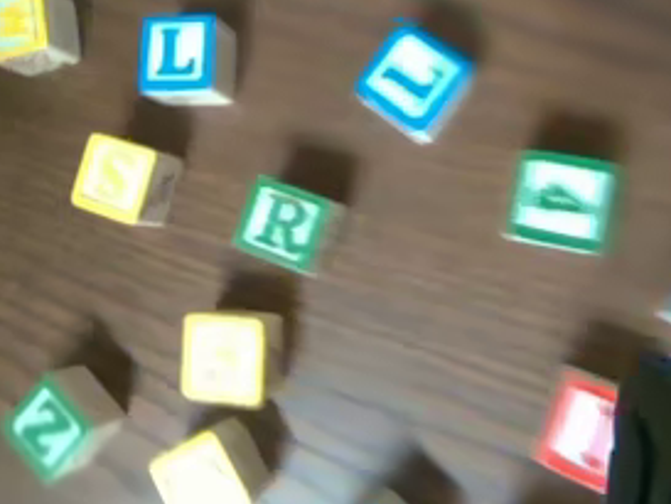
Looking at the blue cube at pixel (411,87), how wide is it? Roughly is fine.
Maybe 33 mm.

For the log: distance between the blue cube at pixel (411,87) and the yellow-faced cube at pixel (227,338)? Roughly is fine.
roughly 112 mm

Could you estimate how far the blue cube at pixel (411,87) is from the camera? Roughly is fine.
Estimated at 282 mm.

